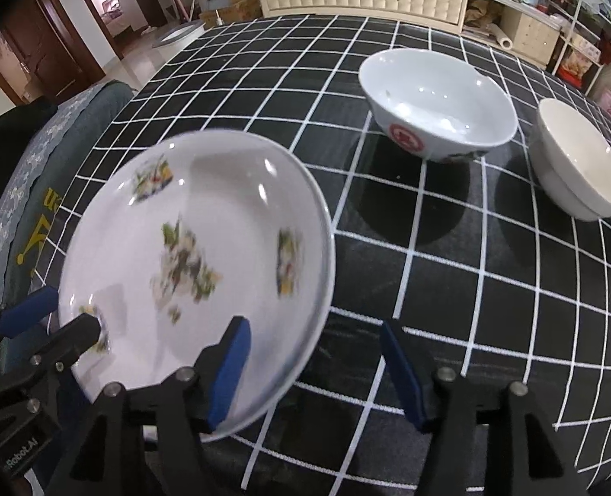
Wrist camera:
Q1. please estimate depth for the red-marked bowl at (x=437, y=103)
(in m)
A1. 0.168

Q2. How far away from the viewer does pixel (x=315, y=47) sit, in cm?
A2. 26.1

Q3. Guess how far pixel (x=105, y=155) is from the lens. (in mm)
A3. 246

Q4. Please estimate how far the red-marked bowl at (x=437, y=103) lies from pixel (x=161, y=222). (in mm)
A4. 227

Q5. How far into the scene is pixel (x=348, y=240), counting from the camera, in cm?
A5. 15.9

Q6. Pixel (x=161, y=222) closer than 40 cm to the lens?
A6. Yes.

